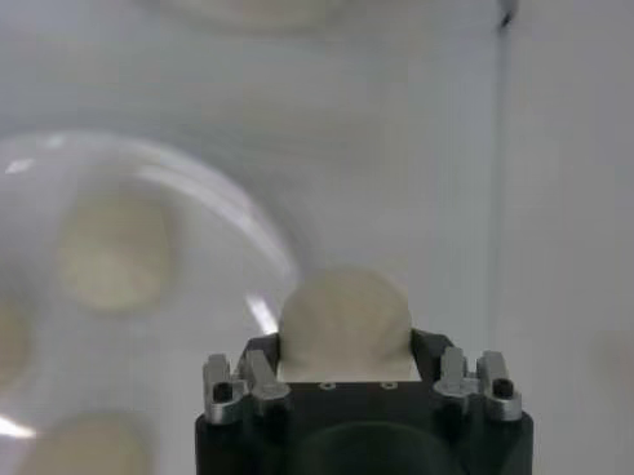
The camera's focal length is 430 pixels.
[request] Need to know how much deeper the spot at (577, 169) is than the plate at (190, 194).
(1) 135 mm
(2) 269 mm
[reply] 1
[request] How far off is the spot at (5, 189) from whoever took this picture?
(1) 552 mm
(2) 270 mm
[reply] 2
[request] how much farther is the spot at (623, 88) compared to the spot at (141, 244)
(1) 85 mm
(2) 182 mm
[reply] 2
[request] Estimate the distance between the camera and the spot at (537, 384).
(1) 85 mm
(2) 405 mm
(3) 186 mm
(4) 881 mm
[reply] 2
